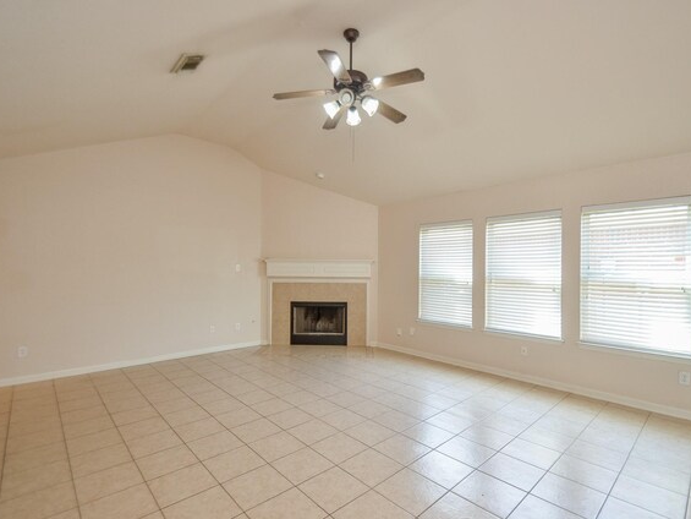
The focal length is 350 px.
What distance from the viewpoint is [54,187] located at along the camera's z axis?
14.7 feet

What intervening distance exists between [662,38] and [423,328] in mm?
4239

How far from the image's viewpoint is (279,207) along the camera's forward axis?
6380 millimetres

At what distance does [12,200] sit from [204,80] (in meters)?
2.90

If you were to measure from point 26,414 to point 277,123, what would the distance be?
408 centimetres

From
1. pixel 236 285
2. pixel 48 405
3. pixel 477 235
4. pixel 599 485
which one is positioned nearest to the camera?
pixel 599 485

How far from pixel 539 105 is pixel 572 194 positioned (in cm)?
140

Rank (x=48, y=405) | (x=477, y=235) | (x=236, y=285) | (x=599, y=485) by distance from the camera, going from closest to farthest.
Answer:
1. (x=599, y=485)
2. (x=48, y=405)
3. (x=477, y=235)
4. (x=236, y=285)

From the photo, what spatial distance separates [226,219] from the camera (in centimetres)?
602

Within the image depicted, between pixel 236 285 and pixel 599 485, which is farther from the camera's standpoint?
pixel 236 285

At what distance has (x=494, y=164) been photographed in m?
4.09

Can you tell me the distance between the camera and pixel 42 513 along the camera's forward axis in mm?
2072

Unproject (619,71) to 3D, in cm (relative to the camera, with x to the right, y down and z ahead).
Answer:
(205, -140, 253)

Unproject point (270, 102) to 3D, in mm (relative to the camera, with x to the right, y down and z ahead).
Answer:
(-842, -1789, 3966)

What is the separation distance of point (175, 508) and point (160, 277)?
386cm

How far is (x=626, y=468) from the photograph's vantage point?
97.0 inches

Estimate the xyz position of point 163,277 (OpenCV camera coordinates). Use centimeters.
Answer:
(-275, 27, 533)

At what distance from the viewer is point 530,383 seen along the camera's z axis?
422 centimetres

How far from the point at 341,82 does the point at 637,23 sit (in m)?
1.96

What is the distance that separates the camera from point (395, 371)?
15.6 ft

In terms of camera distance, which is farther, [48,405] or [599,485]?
[48,405]

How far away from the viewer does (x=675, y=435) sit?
9.61 feet

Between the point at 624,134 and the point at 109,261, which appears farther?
the point at 109,261
